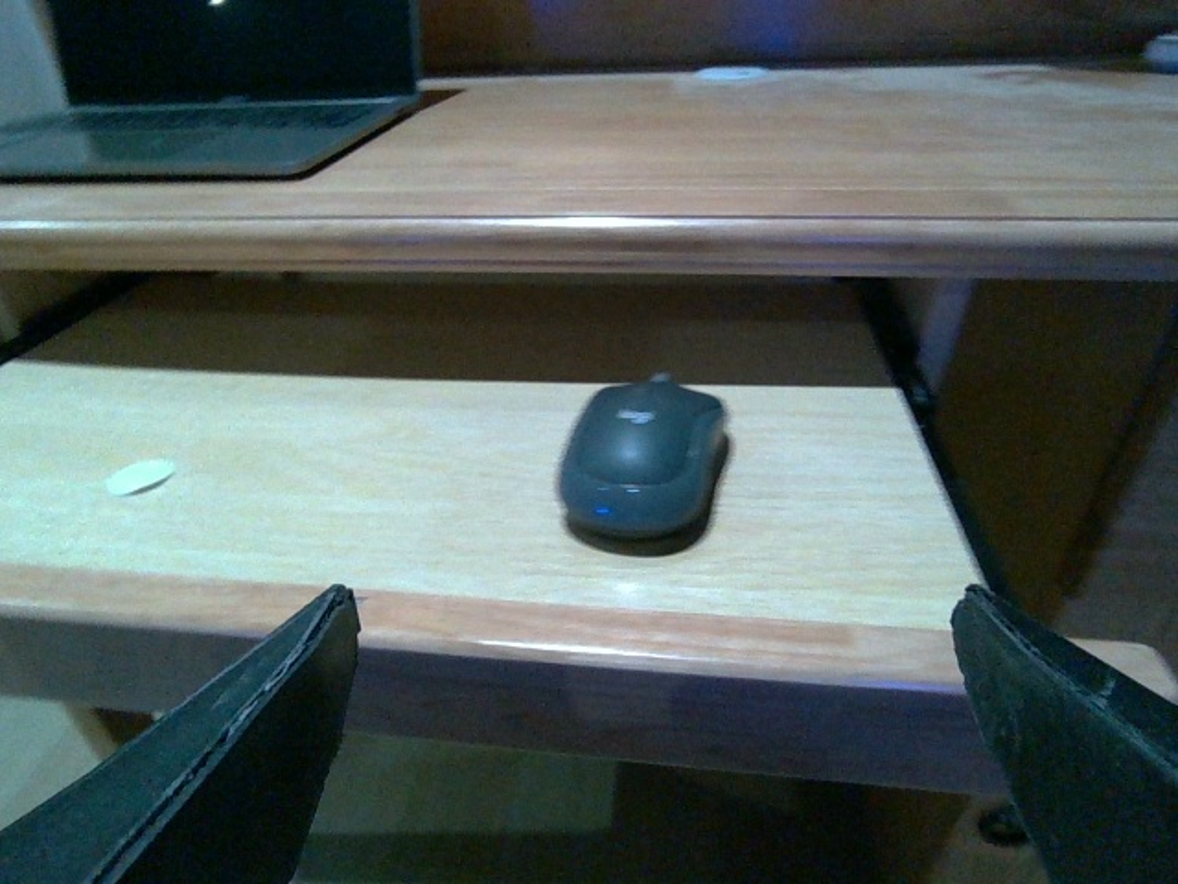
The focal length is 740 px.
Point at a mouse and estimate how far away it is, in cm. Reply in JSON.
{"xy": [643, 457], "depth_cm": 25.8}
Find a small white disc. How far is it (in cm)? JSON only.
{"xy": [140, 477], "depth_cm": 32.0}
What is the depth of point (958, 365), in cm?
36.2
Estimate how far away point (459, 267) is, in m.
0.345
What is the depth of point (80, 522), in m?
0.296
